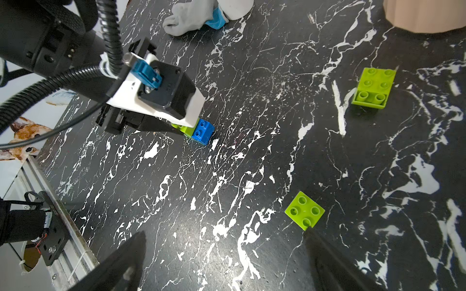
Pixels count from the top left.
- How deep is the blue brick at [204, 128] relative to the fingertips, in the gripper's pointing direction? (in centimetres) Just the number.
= 18.8
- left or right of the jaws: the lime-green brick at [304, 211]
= right
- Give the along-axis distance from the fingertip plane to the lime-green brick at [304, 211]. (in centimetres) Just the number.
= 7.6
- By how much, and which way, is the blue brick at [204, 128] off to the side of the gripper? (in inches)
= left: 1.5
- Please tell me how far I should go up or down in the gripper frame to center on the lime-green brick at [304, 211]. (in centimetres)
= down: 5.9
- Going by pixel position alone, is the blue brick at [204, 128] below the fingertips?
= no
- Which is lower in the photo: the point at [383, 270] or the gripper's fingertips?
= the point at [383, 270]
